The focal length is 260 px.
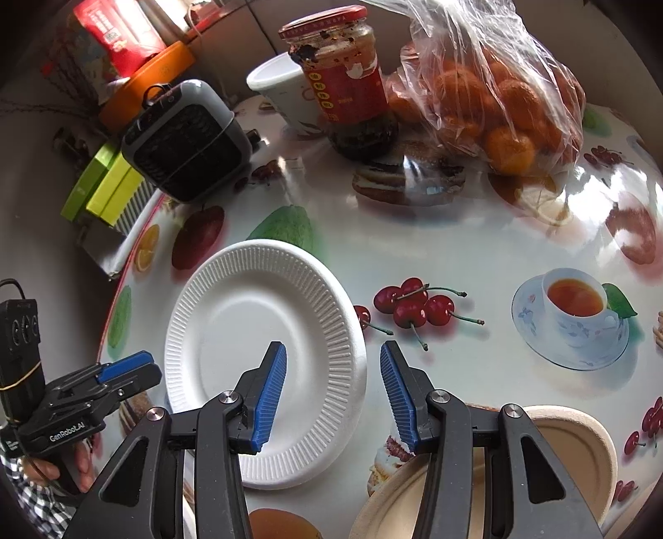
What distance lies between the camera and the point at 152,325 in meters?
0.228

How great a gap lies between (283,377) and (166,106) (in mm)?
249

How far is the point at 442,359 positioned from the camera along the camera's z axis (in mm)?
130

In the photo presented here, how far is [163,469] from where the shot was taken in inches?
1.74

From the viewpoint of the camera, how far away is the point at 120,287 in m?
0.291

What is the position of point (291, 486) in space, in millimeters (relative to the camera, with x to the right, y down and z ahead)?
(-24, 124, 117)

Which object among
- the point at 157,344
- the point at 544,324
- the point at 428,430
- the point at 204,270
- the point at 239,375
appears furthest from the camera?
the point at 157,344

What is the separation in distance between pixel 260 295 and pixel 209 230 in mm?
124

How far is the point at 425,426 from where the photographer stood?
0.067 m

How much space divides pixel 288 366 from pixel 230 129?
0.758ft

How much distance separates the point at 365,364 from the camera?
0.127m

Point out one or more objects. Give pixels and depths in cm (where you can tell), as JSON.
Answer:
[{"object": "tan bowl", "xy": [580, 452]}, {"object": "tabletop", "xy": [477, 249], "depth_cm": 14.6}, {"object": "white foam plate", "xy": [235, 338], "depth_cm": 17.4}]

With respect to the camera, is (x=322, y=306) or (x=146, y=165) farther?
(x=146, y=165)

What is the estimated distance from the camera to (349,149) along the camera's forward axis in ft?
0.668

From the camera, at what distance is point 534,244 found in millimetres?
132

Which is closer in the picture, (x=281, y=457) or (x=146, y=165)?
(x=281, y=457)

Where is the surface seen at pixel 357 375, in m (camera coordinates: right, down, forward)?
(0.014, 0.048, 0.125)

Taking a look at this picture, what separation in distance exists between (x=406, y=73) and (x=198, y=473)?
0.964 feet
